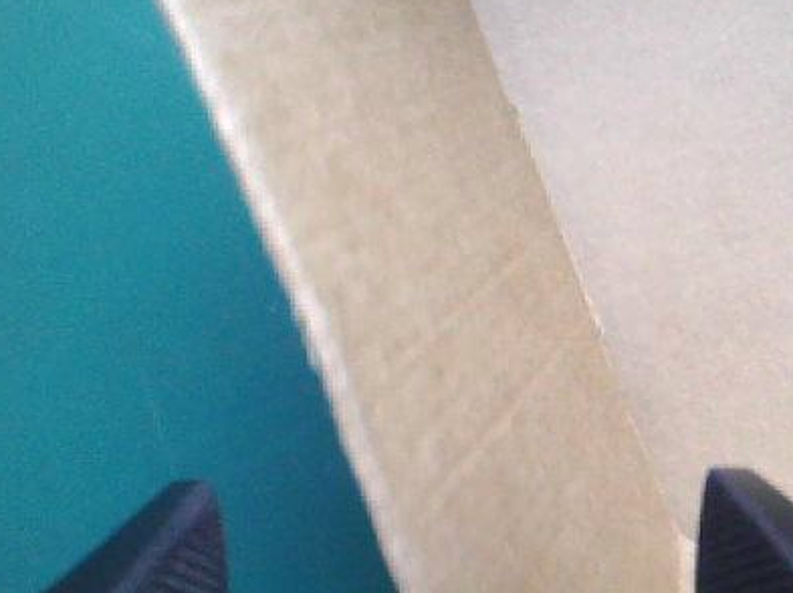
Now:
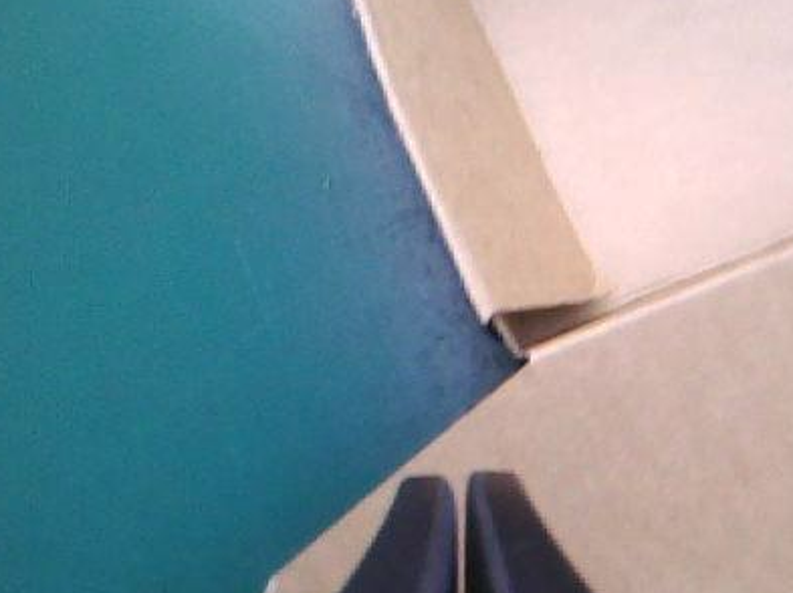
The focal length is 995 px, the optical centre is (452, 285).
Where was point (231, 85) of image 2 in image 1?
[141, 168]
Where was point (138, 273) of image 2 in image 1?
[5, 432]
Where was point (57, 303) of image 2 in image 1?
out of view
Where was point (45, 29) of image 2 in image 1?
out of view
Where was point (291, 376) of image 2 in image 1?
out of view
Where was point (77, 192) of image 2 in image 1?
out of view
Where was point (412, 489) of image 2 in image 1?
on the gripper
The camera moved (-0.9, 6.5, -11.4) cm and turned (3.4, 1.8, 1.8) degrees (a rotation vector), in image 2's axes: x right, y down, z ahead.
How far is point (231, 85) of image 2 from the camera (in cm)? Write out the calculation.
Same point in image 1: (141, 168)
Lens distortion: small
Corrected for the turn = (141, 168) rotated by (-3.4, -1.8, -1.8) degrees = (105, 237)
Shift in y = 237 − 85 = 152 px
Pixels from centre = 237 − 285 = -48 px
Depth = (focal length × move down − pixels from centre × move ahead) / shift = (995 × 6.5 − (-48) × (-11.4)) / 152 = (6467.5 − 547.2) / 152 = 5920.3 / 152 = 38.9 cm
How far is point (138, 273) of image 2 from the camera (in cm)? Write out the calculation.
Same point in image 1: (5, 432)
Lens distortion: small
Corrected for the turn = (5, 432) rotated by (-3.4, -1.8, -1.8) degrees = (-32, 511)
Shift in y = 511 − 273 = 238 px
Pixels from centre = 511 − 285 = 226 px
Depth = (focal length × move down − pixels from centre × move ahead) / shift = (995 × 6.5 − 226 × (-11.4)) / 238 = (6467.5 − (-2576.4)) / 238 = 9043.9 / 238 = 38.0 cm
